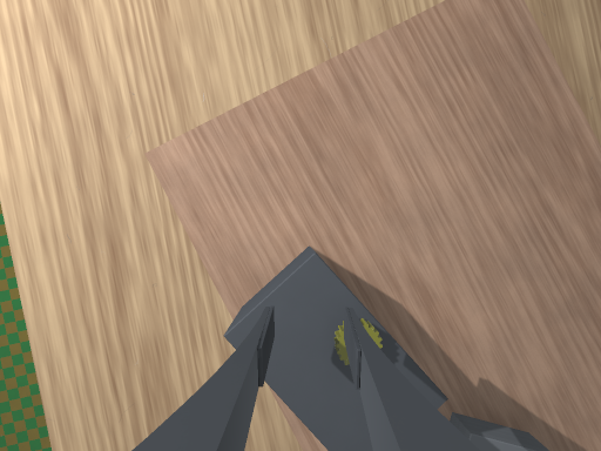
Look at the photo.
1. Which is nearer to the camera, would you say: the spot at (546, 173) or the box at (313, 351)?
box at (313, 351)
2. Looking at this photo, what's the depth of the spot at (393, 445) in cm? Digits only.
6.2
3. The spot at (130, 391) is how far from the camera in cm? Digits only.
23.1
4. Range to the spot at (254, 227) in cm? Digits only.
23.4
